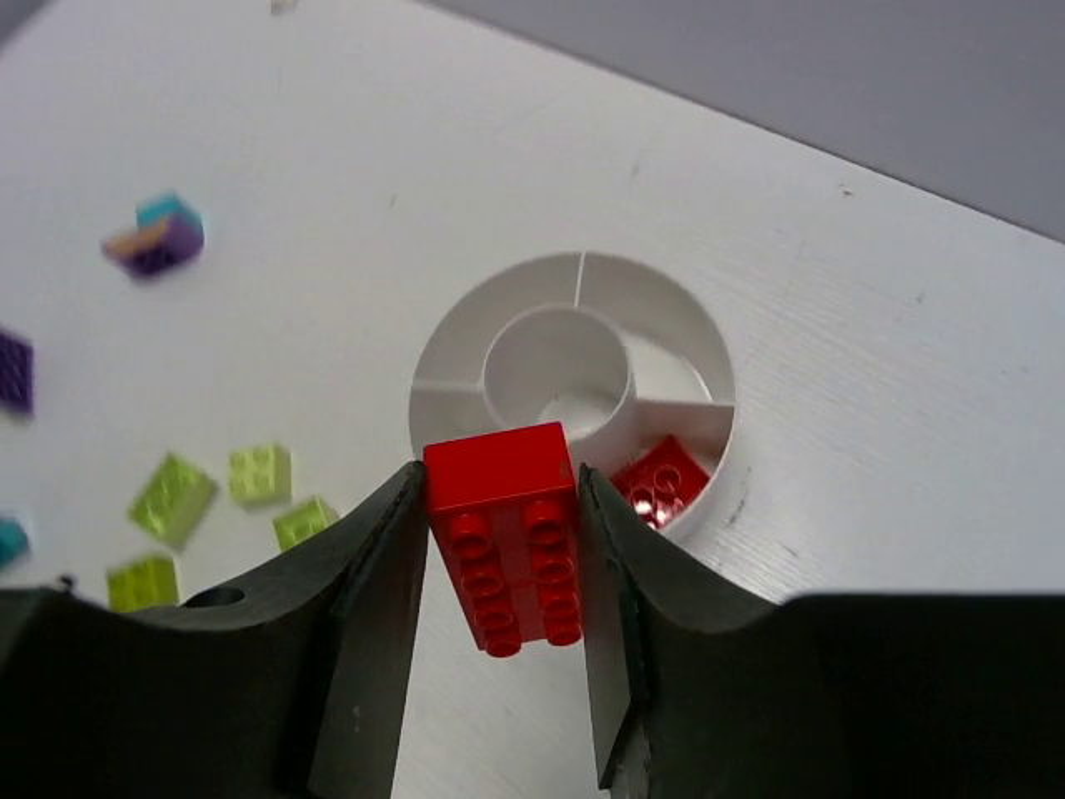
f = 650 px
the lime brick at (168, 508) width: 4.0cm
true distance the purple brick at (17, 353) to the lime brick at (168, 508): 20.7cm
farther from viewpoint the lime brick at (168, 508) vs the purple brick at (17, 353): the purple brick
